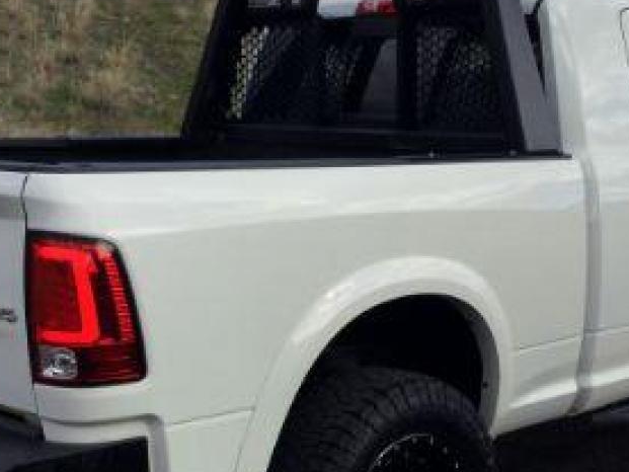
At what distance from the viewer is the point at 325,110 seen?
454 cm

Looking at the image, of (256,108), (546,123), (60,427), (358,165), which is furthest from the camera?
(256,108)

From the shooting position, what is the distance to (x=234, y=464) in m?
2.90

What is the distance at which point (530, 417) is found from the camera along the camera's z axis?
381 cm

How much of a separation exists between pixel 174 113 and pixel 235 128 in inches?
412

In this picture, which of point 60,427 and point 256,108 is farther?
point 256,108

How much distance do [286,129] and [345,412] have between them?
1.76 m

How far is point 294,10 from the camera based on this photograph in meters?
4.64

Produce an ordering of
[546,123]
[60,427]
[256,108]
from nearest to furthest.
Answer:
1. [60,427]
2. [546,123]
3. [256,108]

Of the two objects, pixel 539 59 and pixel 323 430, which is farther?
pixel 539 59

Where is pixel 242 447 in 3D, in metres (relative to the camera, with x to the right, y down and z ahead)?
(-0.17, 0.50, 2.92)

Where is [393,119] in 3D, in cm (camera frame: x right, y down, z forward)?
(28, -40, 429)

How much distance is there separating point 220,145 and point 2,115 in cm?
927

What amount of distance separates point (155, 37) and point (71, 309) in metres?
15.4

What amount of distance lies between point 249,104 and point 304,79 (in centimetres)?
29

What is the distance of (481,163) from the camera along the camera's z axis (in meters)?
3.48

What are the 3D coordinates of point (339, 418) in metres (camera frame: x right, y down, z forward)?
(0.06, 0.47, 3.11)

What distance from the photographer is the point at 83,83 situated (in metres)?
15.2

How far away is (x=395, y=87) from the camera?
4288 millimetres

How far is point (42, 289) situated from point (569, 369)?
186cm

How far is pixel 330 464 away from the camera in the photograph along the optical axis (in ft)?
9.98

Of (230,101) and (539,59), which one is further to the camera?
(230,101)

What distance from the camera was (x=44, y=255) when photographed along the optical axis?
2.68 meters
